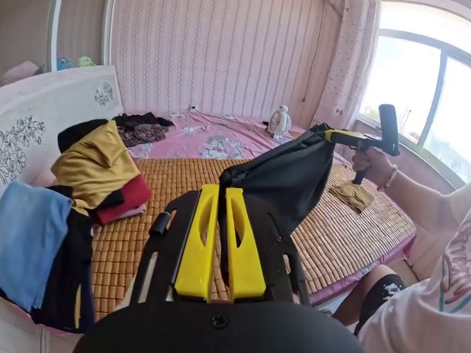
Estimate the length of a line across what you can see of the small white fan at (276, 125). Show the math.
Physical size ≈ 25.2 cm
Opposite edges: (269, 133), (288, 114)
Size in pixels = √((288 - 269)² + (133 - 114)²) = 27 px
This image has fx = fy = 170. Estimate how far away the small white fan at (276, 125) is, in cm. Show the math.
Distance = focal length · physical size / size in pixels = 170 · 25.2 / 27 = 158.7 cm
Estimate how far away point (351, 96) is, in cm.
163.1
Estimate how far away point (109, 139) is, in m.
0.532
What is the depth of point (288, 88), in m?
2.061
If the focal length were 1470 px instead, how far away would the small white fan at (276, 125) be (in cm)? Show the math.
Distance = focal length · physical size / size in pixels = 1470 · 25.2 / 27 = 1372.0 cm
